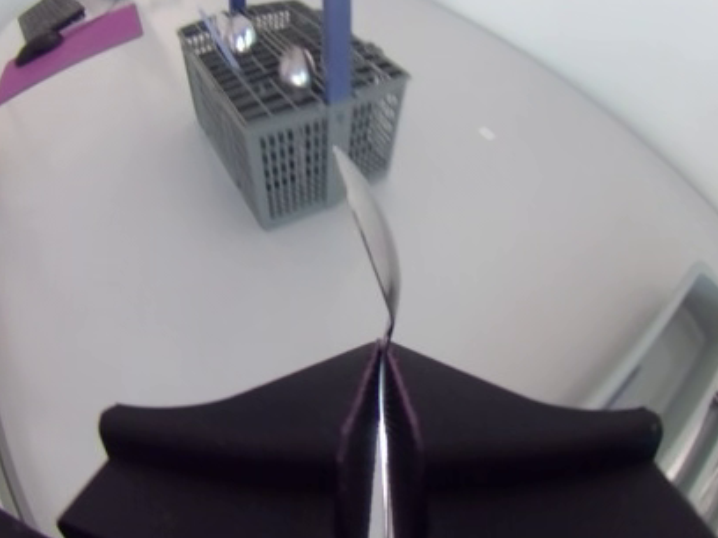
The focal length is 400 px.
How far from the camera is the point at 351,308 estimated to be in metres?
0.32

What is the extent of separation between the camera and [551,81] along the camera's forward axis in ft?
1.82

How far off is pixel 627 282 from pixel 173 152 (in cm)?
51.4

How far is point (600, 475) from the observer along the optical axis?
1.50 inches

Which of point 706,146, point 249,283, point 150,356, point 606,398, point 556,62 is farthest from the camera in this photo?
point 556,62

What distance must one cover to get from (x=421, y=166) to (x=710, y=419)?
0.41 metres

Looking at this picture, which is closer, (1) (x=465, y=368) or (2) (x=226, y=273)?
(1) (x=465, y=368)

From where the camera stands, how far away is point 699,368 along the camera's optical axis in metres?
0.28

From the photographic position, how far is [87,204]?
358mm

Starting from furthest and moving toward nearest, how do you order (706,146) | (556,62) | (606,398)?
(556,62) > (706,146) > (606,398)

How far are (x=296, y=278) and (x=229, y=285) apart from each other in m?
0.06

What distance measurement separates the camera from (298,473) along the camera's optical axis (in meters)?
0.04

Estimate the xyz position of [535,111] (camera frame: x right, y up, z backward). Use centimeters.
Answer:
(24.8, 22.2, -49.5)

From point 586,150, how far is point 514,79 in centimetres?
17.1

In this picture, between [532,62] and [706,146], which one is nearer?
[706,146]

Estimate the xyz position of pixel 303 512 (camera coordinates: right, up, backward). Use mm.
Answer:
(-7, -27, -38)

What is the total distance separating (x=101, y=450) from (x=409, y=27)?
0.74 metres

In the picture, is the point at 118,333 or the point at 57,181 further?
the point at 57,181

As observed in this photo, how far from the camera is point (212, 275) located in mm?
328

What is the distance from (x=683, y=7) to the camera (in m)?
0.33

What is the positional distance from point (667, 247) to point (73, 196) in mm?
701

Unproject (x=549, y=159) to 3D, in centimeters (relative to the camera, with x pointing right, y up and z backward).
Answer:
(23.5, 13.4, -44.1)

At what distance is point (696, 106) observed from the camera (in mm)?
400
